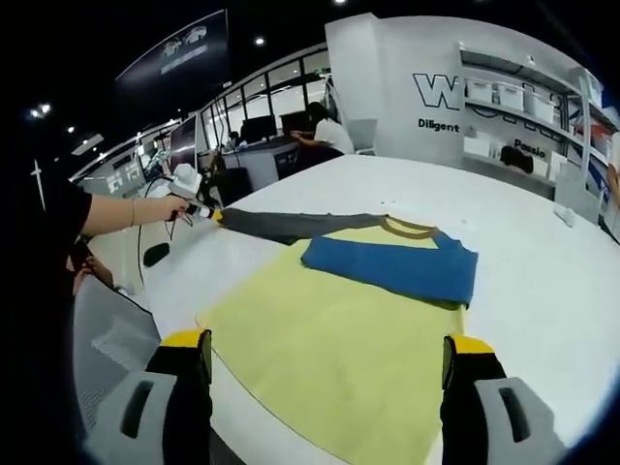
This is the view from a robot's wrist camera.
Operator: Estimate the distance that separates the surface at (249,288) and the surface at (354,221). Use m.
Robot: It comes to 0.272 m.
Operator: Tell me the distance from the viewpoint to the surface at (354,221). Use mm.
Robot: About 466 mm.
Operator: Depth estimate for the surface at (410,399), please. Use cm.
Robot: That's 15.5 cm.
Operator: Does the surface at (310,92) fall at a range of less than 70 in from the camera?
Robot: nope
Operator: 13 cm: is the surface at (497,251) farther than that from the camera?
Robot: yep
